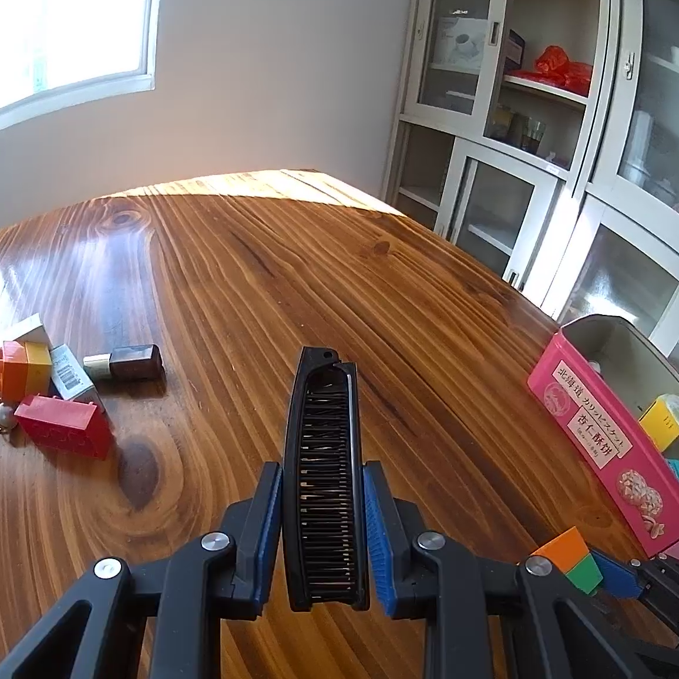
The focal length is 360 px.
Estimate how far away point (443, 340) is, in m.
0.313
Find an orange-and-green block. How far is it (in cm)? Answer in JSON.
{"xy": [567, 550], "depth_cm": 14.3}
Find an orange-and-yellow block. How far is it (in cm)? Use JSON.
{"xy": [22, 365], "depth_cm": 18.2}
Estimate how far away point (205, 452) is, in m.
0.209
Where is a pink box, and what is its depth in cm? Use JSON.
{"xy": [622, 476], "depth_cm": 19.3}
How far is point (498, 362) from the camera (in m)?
0.301
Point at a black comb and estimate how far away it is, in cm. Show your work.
Pixel: (322, 473)
Edges: (282, 481), (362, 476)
Apparent span = sqrt((362 - 282)**2 + (481 - 476)**2) = 80 px
Physical span ~ 2.6 cm
Distance = focal length * physical span / apparent span = 360 * 2.6 / 80 = 11.7 cm
